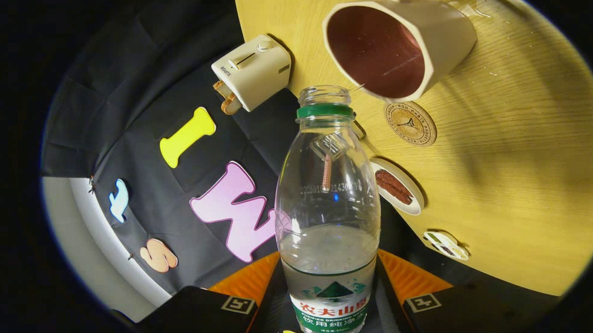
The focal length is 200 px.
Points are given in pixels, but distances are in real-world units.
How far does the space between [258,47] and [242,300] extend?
47.3 cm

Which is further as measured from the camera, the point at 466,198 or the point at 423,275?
the point at 466,198

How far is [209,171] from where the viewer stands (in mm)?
708

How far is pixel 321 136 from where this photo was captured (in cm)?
9.6

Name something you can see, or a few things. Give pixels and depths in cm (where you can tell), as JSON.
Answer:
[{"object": "cup", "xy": [398, 48], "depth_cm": 13.6}, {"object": "wooden table", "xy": [521, 176]}, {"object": "bottle", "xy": [328, 212], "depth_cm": 8.9}]

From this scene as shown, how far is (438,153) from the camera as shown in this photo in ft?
0.816

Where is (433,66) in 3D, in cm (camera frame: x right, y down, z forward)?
(6.8, -6.2, 7.2)

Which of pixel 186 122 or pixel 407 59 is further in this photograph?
pixel 186 122

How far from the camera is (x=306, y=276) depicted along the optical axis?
9.0cm

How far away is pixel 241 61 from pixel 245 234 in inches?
24.53

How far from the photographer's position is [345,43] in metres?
0.126

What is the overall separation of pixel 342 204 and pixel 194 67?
1033 millimetres

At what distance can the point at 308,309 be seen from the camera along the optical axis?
0.092m

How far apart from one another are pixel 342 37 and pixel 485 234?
1.461 feet

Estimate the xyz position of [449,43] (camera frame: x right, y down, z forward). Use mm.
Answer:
(87, -90, 70)

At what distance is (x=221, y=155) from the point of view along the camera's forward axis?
708mm

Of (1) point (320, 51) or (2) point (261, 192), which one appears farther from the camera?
(2) point (261, 192)

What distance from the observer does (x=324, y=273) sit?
0.283 ft
